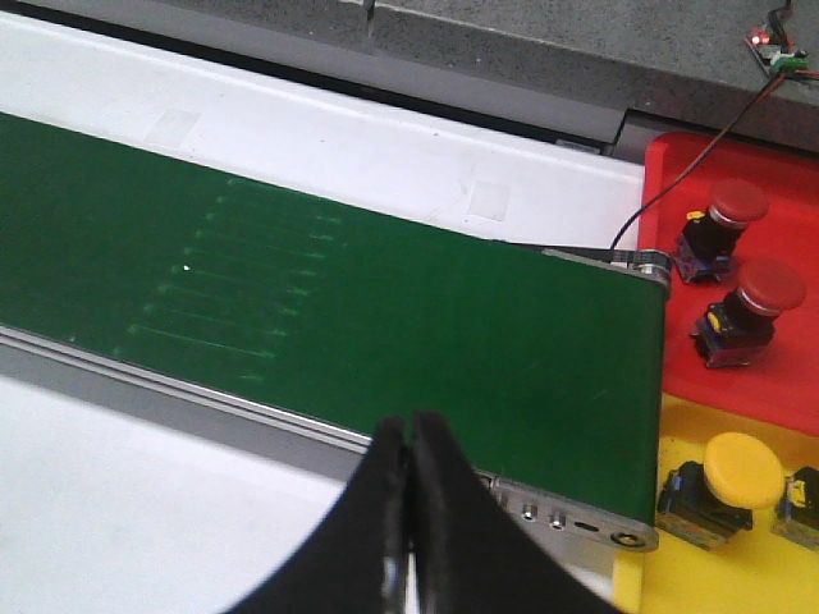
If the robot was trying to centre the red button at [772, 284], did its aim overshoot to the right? no
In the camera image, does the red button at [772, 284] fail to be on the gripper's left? yes
